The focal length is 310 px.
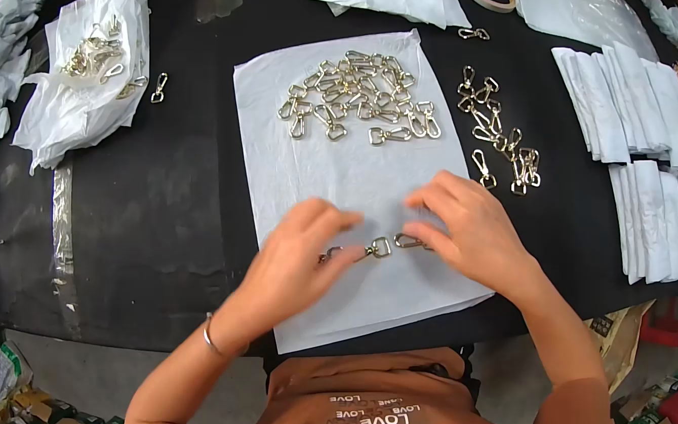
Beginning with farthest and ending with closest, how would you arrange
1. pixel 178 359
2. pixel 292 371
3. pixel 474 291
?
pixel 292 371 → pixel 474 291 → pixel 178 359

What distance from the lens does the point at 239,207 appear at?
348 mm

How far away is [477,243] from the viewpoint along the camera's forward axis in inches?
10.25

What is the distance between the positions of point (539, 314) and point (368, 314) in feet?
0.627

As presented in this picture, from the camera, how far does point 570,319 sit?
0.261m

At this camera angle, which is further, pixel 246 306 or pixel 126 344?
pixel 126 344

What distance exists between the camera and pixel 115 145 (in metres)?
0.361

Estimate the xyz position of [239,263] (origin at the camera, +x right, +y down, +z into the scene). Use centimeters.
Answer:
(-11.5, 5.9, 34.5)

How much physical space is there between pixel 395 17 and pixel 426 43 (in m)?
0.060

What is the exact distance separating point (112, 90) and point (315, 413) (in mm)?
508

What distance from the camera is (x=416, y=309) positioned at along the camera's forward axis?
0.328 meters

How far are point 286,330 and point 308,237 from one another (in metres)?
0.125

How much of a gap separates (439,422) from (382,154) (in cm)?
28.9

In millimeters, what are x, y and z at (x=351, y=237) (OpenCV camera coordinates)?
(13, 27, 340)

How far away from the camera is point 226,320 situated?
0.272 m

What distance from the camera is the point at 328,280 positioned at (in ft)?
0.949

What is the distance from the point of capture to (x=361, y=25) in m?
0.370

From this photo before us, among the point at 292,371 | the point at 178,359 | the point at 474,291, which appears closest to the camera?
the point at 178,359

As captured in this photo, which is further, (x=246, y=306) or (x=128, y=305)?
(x=128, y=305)

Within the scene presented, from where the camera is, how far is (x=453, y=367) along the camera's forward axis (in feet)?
1.302

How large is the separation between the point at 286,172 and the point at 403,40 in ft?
0.766

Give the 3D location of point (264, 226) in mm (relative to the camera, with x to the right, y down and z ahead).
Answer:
(-84, 16, 345)
